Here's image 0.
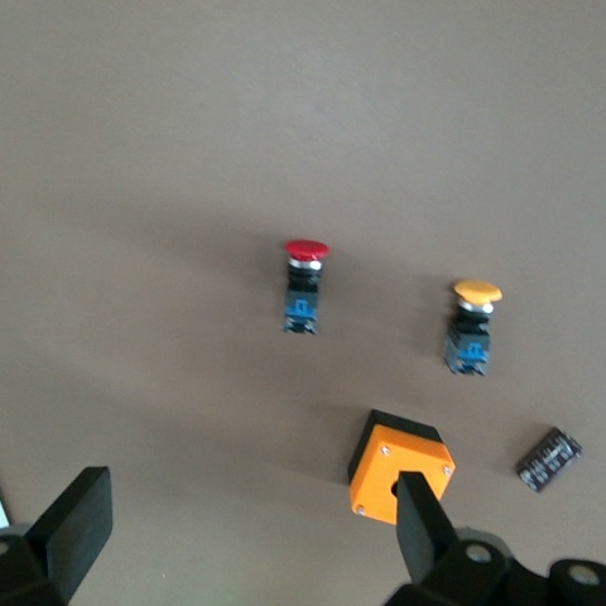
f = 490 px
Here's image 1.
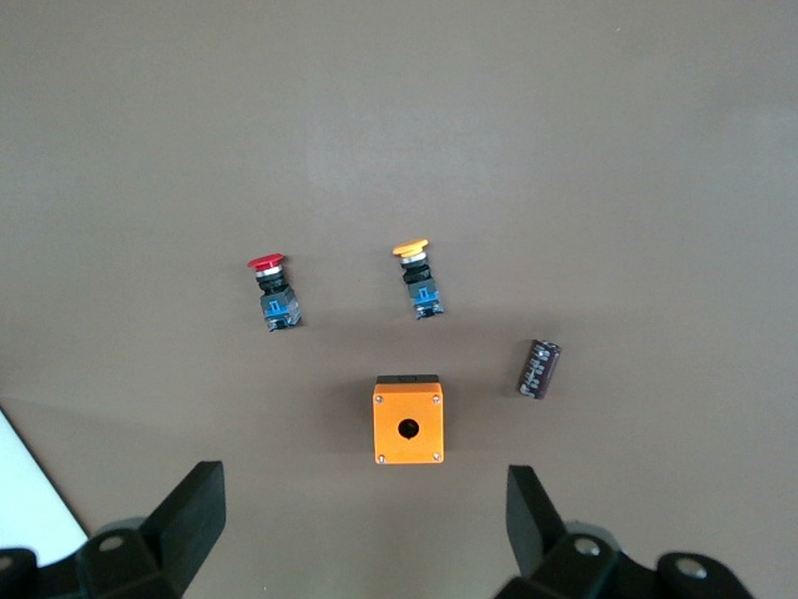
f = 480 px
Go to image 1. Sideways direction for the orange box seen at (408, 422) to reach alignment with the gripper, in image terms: left.
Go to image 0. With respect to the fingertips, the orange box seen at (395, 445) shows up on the right side of the frame.
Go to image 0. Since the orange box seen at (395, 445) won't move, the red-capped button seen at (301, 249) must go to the right in the image to meet it.
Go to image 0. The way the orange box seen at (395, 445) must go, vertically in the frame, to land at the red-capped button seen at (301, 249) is up.
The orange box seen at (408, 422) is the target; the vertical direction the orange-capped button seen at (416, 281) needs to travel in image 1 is down.
